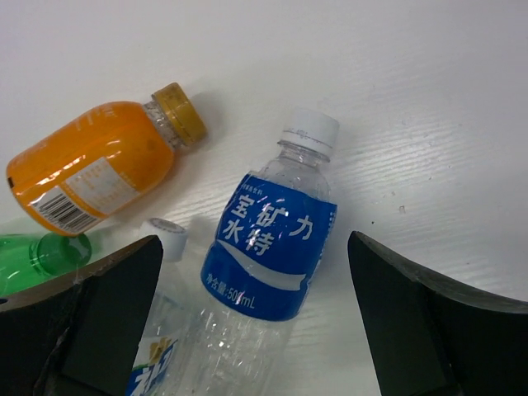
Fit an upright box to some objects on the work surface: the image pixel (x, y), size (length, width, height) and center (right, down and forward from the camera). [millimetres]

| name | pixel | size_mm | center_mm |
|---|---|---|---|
| orange bottle | [101, 162] | [110, 54, 73] | [-91, -27, 215] |

